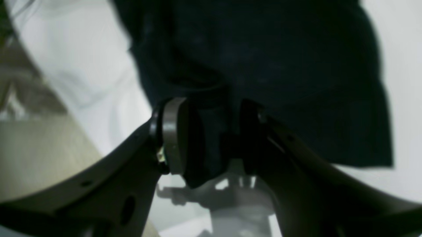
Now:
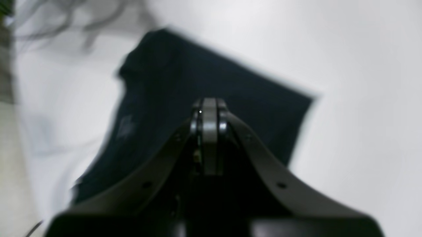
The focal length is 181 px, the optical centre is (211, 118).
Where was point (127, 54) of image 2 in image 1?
out of view
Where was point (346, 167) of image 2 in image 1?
out of view
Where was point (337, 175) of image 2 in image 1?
out of view
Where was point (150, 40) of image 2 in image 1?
out of view
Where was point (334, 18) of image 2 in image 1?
out of view
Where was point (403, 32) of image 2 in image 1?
out of view
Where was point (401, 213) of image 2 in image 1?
out of view
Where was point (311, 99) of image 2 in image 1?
out of view
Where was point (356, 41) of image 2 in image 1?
out of view
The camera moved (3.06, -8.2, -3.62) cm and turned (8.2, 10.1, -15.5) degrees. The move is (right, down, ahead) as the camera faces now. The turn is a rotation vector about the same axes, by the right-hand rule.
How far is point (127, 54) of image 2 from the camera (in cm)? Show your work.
Same point in image 1: out of view, so can't triangulate
Estimated depth ~ 26.9 cm
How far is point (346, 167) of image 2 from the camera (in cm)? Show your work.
Same point in image 1: out of view, so can't triangulate
Estimated depth ~ 25.1 cm
